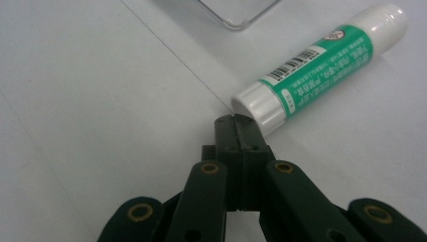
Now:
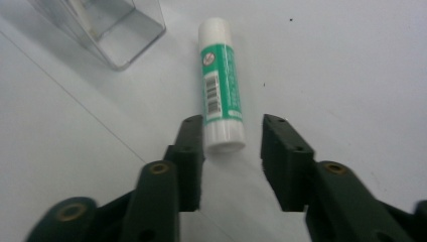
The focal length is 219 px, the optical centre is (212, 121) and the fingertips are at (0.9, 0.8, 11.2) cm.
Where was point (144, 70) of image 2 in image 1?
[268, 34]
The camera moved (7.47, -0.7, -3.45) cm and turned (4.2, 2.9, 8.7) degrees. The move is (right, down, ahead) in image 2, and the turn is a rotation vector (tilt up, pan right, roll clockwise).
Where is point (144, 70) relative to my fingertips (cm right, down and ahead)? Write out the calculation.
Same point in image 1: (268, 34)
Lens distortion: small
With the camera's turn undone = (268, 34) rotated by (-4.2, -2.9, -8.7) degrees = (243, 47)
Shift in x = 243 − 144 = 99 px
Pixels from centre = 243 − 212 = 31 px
Depth = (focal length × move right − pixels from centre × move ahead) / shift = (219 × 7.47 − 31 × (-3.45)) / 99 = (1635.93 − (-106.95)) / 99 = 1742.88 / 99 = 17.6 cm
Right of the camera = (x − centre x) × depth / focal length = (144 − 212) × 17.6 / 219 = -5.5 cm
Down from the camera = (y − centre y) × depth / focal length = (70 − 121) × 17.6 / 219 = -4.1 cm
From the fingertips = (right, down, depth) − fingertips = (-5.5, -4.1, 17.6) − (0.9, 0.8, 11.2) = (-6.4, -4.9, 6.4) cm
Between the fingers? no
